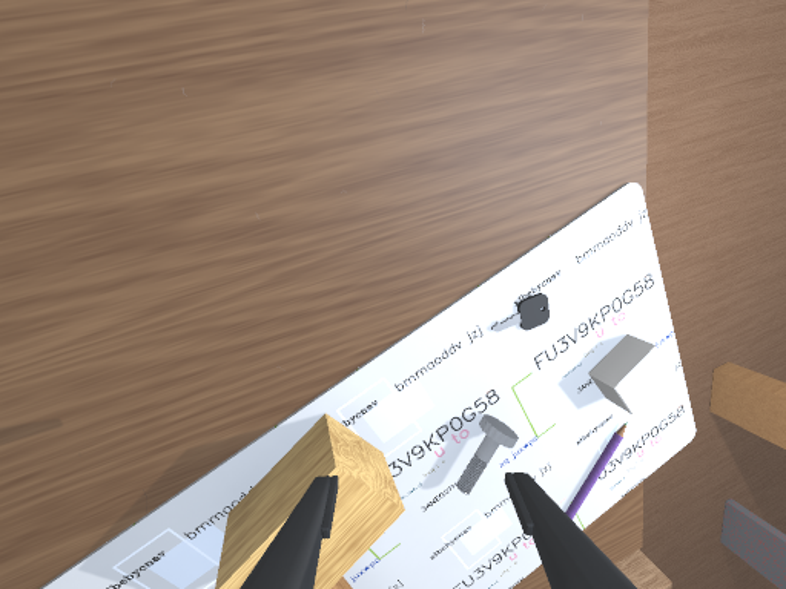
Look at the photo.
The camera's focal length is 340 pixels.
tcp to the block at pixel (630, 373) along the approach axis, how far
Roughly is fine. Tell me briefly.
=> That'd be 0.13 m.
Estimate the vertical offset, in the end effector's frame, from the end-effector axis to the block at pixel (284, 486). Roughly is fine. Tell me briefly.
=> Offset is 0.07 m down.
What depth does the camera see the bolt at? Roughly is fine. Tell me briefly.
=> Approximately 0.25 m.
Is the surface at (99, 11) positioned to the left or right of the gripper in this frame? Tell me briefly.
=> For the surface at (99, 11), it's left.
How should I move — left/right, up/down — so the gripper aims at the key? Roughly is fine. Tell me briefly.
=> 0.09 m to the right and 0.01 m up, roughly.
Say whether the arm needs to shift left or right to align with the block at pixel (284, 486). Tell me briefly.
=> Looks like left.
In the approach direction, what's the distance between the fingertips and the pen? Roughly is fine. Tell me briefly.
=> Still 0.15 m.
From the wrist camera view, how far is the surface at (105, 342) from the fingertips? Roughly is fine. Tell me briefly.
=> Estimated at 0.18 m.
